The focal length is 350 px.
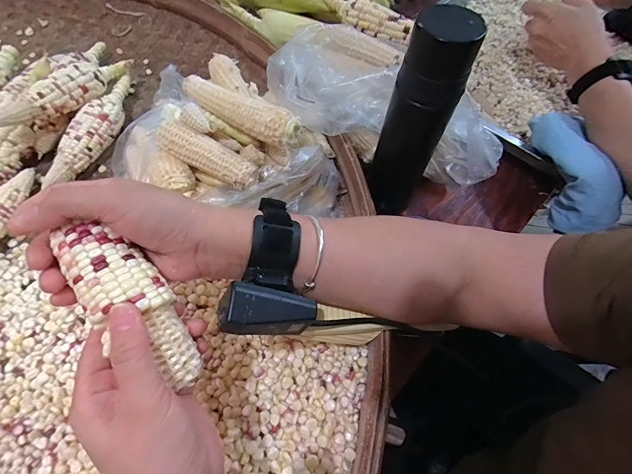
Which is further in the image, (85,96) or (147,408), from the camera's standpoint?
(85,96)

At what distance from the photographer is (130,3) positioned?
24.87 inches

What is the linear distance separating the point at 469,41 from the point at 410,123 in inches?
3.95

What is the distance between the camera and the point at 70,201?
0.693 feet

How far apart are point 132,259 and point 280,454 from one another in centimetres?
22.1

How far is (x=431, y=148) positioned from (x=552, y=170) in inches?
9.57

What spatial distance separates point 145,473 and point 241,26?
56.5 centimetres

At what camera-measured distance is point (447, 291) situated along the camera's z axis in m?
0.297

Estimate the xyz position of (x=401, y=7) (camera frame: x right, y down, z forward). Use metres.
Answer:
(0.193, -0.520, 0.790)

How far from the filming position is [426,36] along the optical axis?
0.283m

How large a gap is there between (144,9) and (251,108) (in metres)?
0.463

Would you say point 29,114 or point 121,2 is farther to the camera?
point 121,2

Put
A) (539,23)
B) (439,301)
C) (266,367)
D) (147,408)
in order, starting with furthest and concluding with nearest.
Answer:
(539,23)
(266,367)
(439,301)
(147,408)

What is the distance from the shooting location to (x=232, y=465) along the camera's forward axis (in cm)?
31.0

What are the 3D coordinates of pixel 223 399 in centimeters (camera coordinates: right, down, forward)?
(-8.7, 15.2, 32.8)

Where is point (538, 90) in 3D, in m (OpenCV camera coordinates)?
(0.403, -0.265, 0.636)

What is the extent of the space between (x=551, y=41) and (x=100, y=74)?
0.687 m

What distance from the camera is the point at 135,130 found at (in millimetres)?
451

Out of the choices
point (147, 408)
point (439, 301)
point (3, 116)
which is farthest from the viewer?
point (3, 116)

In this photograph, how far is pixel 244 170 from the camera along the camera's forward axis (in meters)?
0.348

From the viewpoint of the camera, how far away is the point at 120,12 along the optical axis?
629mm

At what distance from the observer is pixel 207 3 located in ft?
1.799

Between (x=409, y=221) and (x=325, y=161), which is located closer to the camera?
(x=409, y=221)
